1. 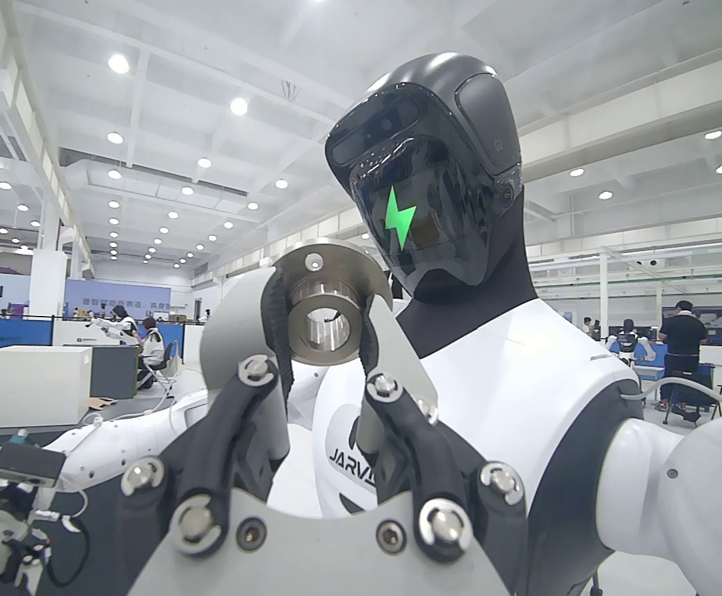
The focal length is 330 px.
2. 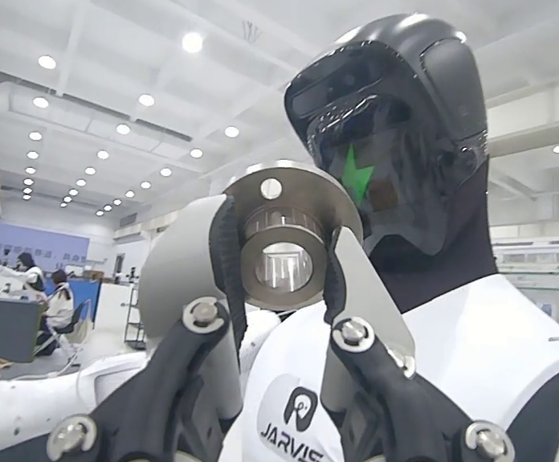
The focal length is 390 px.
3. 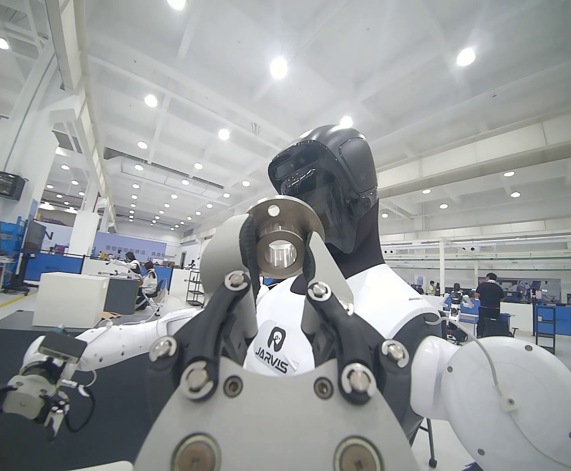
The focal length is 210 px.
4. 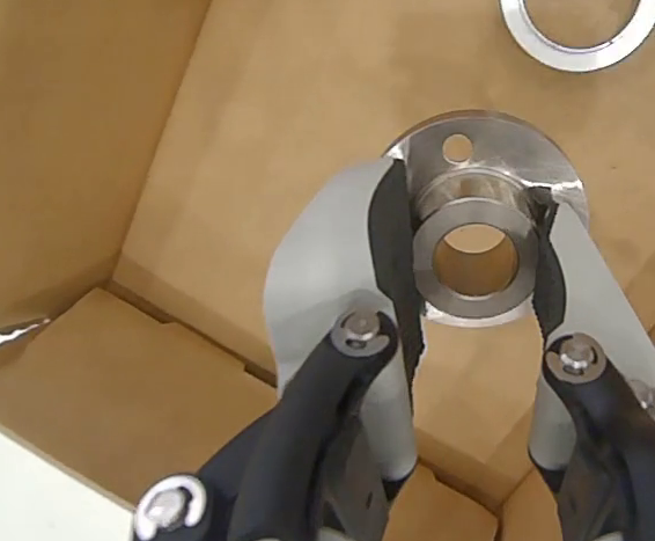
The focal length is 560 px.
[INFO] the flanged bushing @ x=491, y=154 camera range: 0.12 m
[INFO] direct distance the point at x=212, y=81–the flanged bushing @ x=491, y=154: 0.13 m
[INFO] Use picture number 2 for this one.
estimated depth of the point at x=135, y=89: 6.32 m
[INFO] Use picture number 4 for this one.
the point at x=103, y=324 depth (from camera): 0.26 m
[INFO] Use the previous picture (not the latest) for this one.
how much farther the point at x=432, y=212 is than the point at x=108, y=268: 2.50 m
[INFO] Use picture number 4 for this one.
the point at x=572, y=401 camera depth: 0.08 m
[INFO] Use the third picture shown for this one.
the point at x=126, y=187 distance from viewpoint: 6.79 m
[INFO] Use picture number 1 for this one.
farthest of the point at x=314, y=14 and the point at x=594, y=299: the point at x=594, y=299
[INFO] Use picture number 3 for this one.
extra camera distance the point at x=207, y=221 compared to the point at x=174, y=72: 4.00 m
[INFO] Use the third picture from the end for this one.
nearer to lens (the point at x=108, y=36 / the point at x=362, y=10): the point at x=362, y=10
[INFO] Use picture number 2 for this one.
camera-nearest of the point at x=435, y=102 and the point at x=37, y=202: the point at x=435, y=102
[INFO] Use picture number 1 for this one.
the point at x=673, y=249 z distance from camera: 6.74 m
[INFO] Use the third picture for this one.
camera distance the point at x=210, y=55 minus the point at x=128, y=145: -2.28 m
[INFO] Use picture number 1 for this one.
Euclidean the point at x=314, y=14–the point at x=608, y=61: 3.76 m
